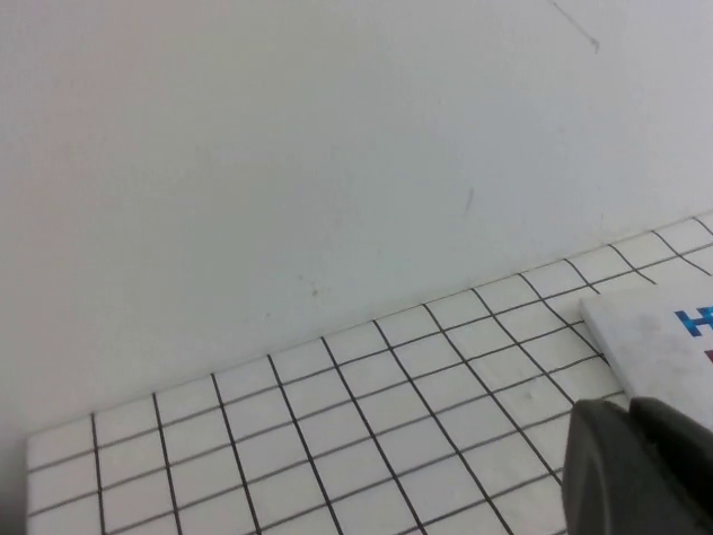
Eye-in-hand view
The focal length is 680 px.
(1) Compared to point (128, 340), how much farther from the lens is point (555, 246) (millimetres)? Return JSON.
Solution: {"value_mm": 119}
(2) From the camera, how far is point (50, 94) (millimetres)? Return JSON.
Solution: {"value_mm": 403}
(3) what depth is point (651, 376) at
Use millimetres. Return JSON.
Solution: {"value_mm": 537}
(4) Under 300 mm from the camera, point (46, 474)? Return JSON.
Solution: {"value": false}
(5) Please estimate how far point (192, 244) lies from point (46, 474). Use millimetres. Return JSON.
Solution: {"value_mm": 207}
